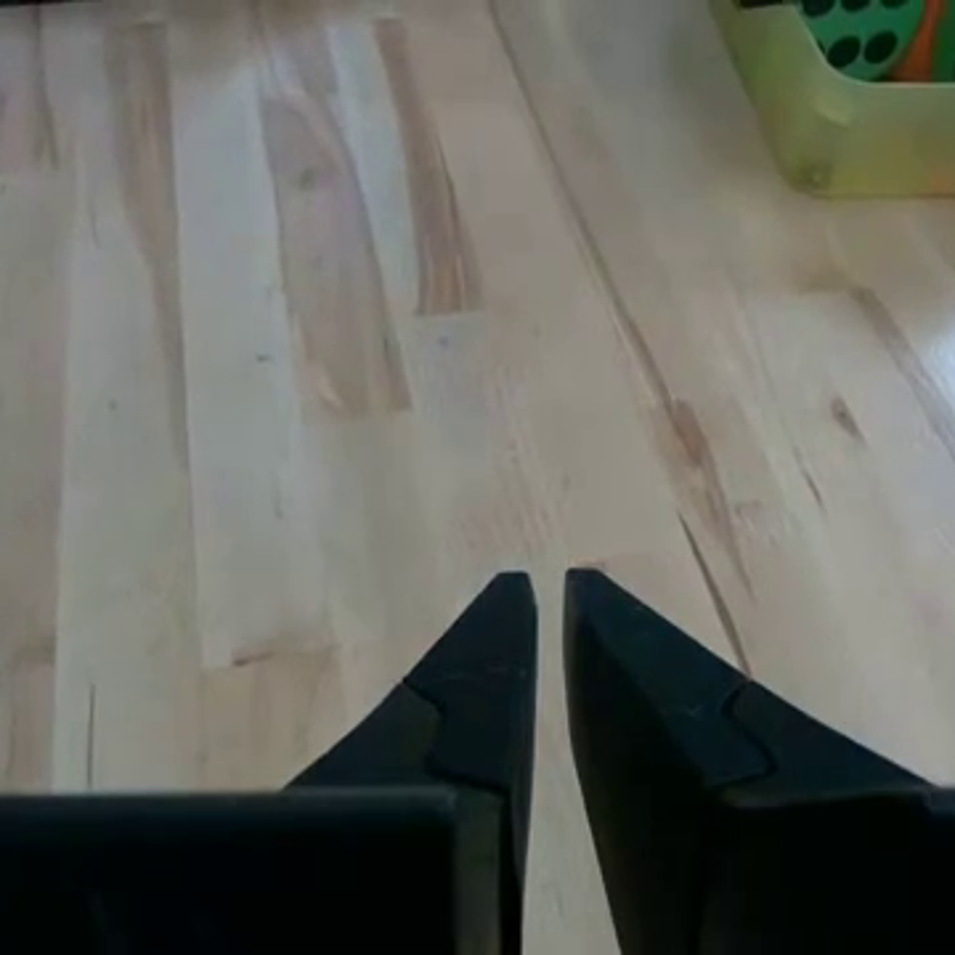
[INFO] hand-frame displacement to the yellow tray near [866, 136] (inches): 6.5 to the right; 2.4 up; 12.8 forward
